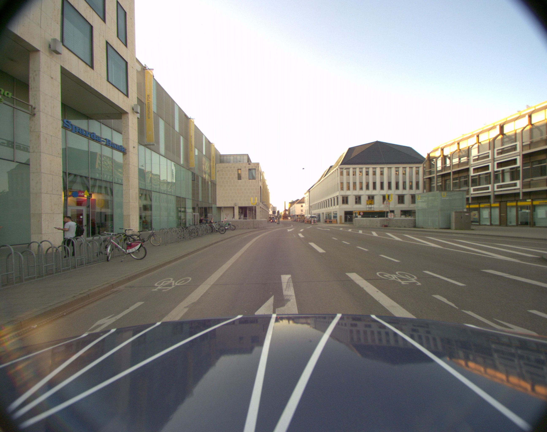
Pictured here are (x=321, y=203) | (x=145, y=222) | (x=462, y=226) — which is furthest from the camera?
(x=321, y=203)

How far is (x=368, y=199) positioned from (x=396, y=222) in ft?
47.7

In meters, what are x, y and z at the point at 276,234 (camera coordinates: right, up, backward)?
(0.17, -1.49, -18.10)

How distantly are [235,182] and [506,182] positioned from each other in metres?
41.7

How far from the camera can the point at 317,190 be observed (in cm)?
6681

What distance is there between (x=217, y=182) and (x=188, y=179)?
45.6ft

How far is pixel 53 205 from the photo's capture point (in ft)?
29.6

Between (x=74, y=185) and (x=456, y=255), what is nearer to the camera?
(x=456, y=255)

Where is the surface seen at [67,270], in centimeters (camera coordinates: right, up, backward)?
(-614, -155, -568)

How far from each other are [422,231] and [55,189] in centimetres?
2591

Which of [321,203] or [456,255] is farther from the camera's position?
[321,203]

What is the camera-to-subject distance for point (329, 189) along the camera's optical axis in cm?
5233

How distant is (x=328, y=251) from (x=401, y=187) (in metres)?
44.3

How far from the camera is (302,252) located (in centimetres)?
854

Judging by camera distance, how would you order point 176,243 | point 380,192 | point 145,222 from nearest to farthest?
point 176,243
point 145,222
point 380,192

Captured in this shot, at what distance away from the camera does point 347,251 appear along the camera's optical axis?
8427 mm

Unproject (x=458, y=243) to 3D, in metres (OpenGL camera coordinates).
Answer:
(9.99, -1.35, -10.42)

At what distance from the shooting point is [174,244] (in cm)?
1211

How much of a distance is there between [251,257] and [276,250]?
1673 mm

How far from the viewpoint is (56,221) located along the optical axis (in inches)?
360

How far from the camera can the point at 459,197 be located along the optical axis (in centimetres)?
2032

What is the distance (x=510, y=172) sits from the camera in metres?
25.5

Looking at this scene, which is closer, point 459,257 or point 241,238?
point 459,257
